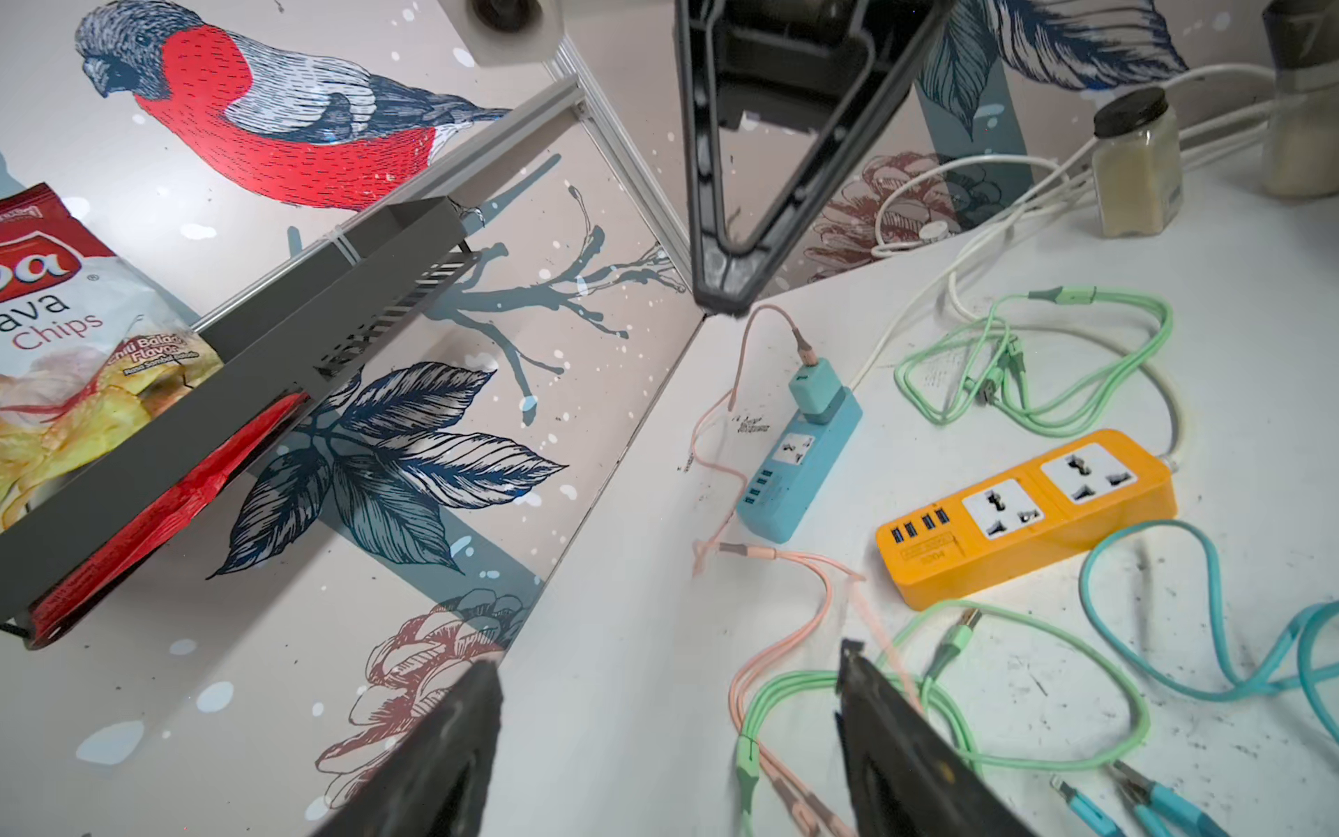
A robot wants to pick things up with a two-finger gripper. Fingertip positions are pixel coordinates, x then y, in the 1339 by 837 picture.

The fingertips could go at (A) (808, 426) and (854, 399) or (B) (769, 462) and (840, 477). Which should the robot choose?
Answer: B

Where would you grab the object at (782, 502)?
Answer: [[782, 383], [813, 342]]

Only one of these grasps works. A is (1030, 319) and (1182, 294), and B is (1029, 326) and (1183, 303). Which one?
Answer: B

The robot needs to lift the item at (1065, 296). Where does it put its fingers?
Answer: [[1135, 335], [1190, 315]]

